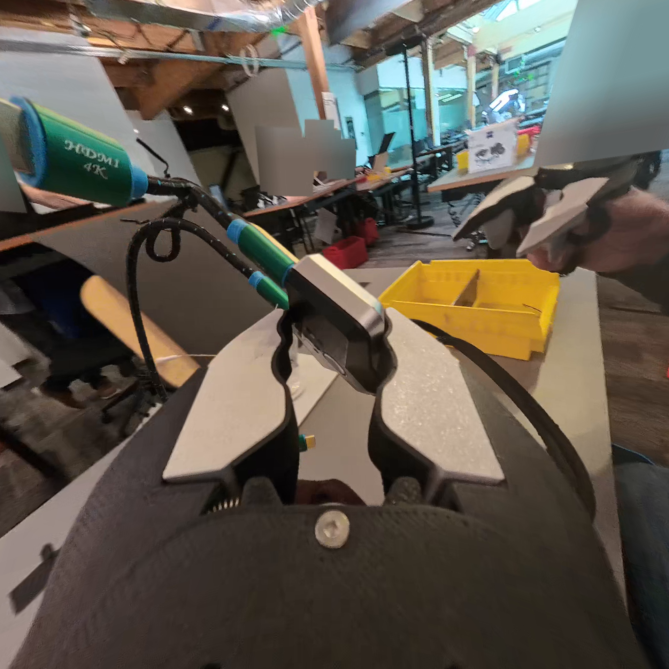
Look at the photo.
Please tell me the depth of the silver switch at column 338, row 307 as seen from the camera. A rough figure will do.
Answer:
10 centimeters.
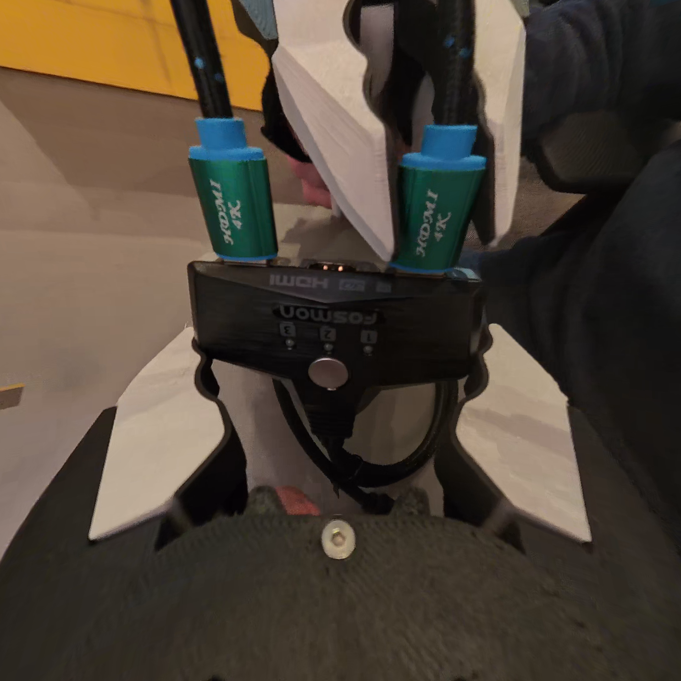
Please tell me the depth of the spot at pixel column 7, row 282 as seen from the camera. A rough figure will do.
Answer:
18 centimeters.
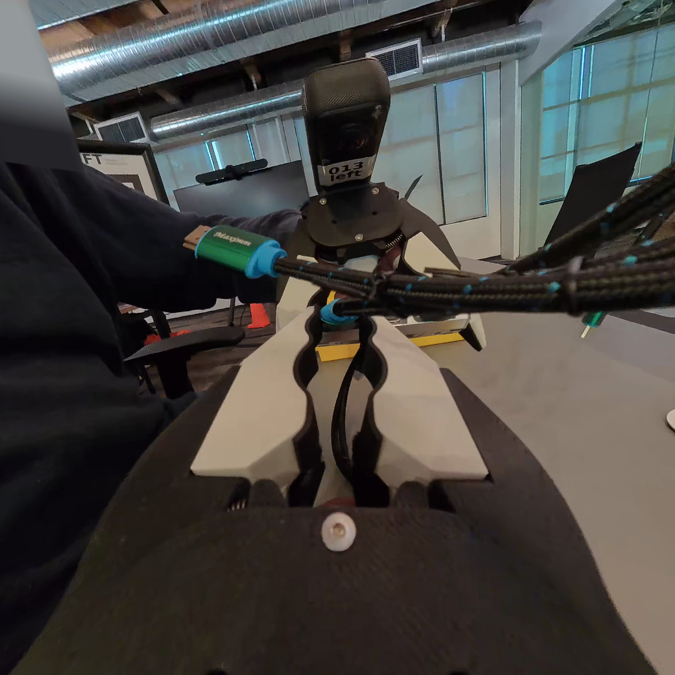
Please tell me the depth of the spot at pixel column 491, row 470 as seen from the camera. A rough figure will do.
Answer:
6 centimeters.
